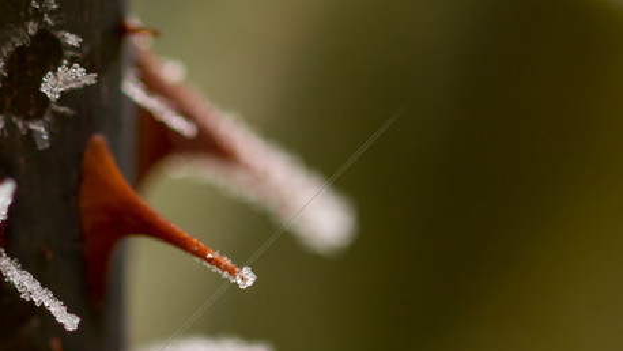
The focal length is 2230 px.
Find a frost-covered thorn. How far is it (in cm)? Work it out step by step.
Position in the image: (231, 155)
Edge pixels: (132, 83), (351, 237)
Apparent size = √((351 - 132)² + (237 - 83)²) = 268 px
Real size ≈ 1.0 cm
Distance = focal length × real size / apparent size = 2230 × 1.0 / 268 = 8.3 cm
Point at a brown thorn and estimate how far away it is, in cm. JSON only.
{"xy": [128, 222], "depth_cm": 7.2}
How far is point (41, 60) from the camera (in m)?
0.07
